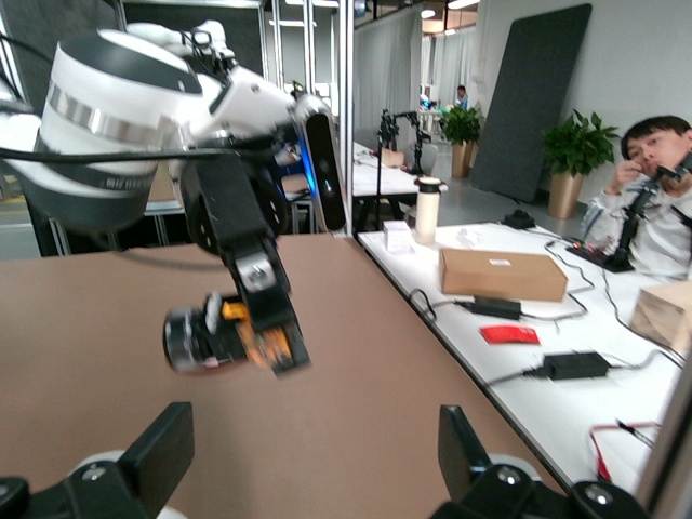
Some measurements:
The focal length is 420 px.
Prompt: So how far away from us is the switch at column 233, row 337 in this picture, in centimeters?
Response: About 33.8 centimeters from the camera.

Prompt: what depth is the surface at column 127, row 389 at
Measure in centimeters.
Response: The surface at column 127, row 389 sits about 71.1 centimeters away.

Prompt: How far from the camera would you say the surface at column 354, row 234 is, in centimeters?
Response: I'd estimate 151.3 centimeters.

